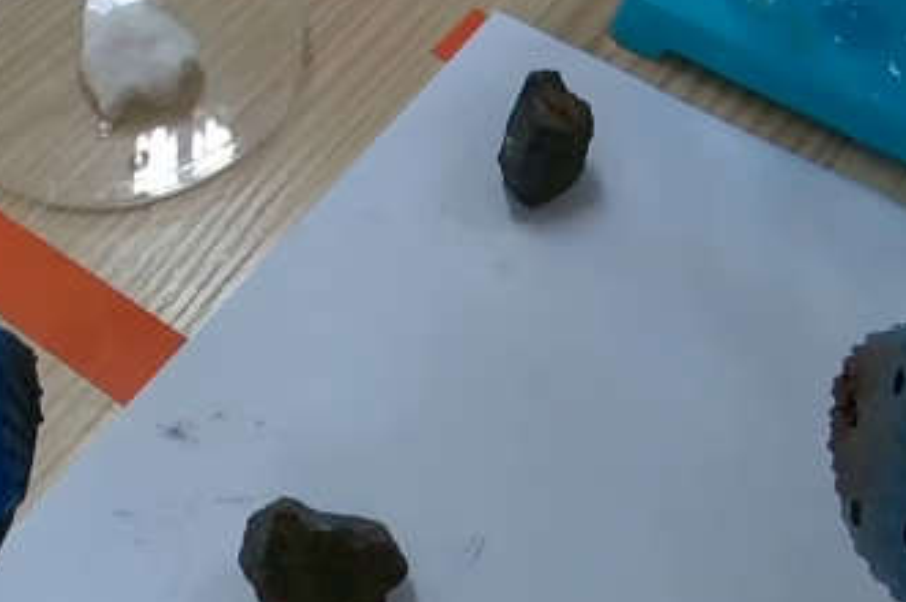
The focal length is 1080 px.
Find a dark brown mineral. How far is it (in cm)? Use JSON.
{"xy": [321, 573], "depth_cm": 18.2}
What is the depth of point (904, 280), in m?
0.22
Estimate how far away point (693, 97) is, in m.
0.25
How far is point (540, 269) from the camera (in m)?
0.23
